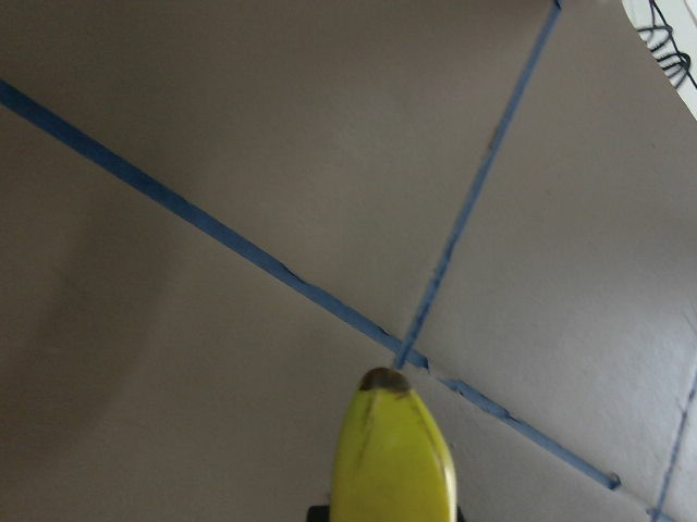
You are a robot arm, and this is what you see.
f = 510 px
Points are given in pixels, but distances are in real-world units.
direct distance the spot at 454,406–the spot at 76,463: 26.0 centimeters
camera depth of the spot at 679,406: 56.3 centimeters
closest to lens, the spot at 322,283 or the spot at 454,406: the spot at 322,283
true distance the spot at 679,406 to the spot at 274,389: 48.9 centimeters
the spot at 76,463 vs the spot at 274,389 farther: the spot at 274,389
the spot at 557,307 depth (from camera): 45.3 centimeters
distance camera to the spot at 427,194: 37.5 centimeters
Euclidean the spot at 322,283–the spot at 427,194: 10.8 centimeters
